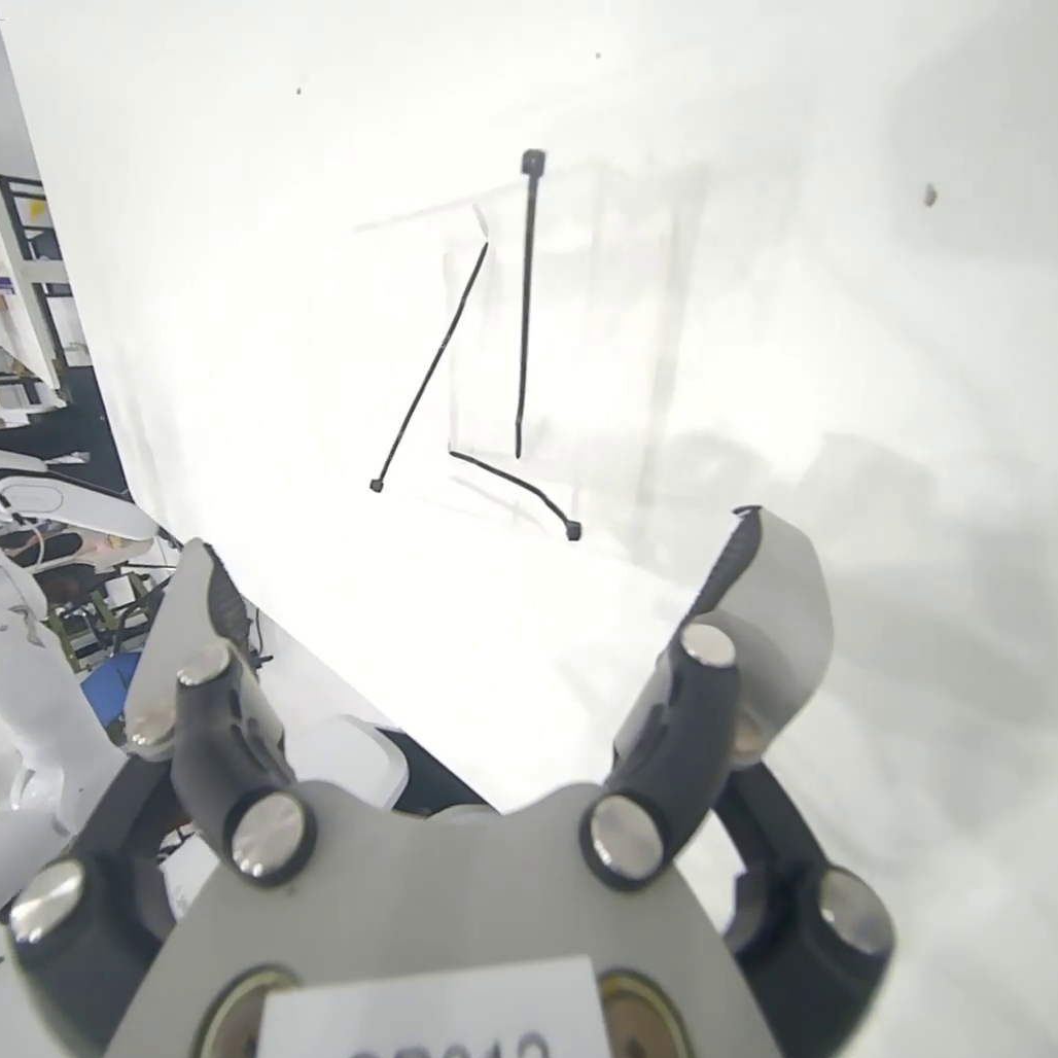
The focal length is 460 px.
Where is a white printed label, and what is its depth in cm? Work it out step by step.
Location: (526, 1024)
Edge pixels: (262, 1021), (602, 1021)
Apparent span = 602 - 262 = 340 px
True span: about 3.1 cm
Distance = focal length * true span / apparent span = 460 * 3.1 / 340 = 4.2 cm
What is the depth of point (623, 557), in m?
0.168
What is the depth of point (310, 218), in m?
0.237
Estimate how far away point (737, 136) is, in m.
0.113
